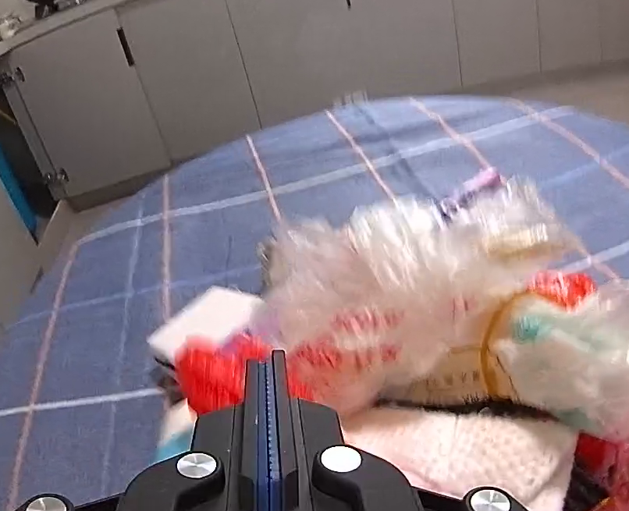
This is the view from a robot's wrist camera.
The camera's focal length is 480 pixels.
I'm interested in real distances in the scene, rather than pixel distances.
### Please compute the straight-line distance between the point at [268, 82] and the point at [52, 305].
~157.0cm

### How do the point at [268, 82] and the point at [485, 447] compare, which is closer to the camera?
the point at [485, 447]

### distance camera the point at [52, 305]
~33.1cm

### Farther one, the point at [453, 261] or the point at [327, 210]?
the point at [327, 210]

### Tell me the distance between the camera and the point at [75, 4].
~152.8cm

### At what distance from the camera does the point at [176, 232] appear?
~38.4cm

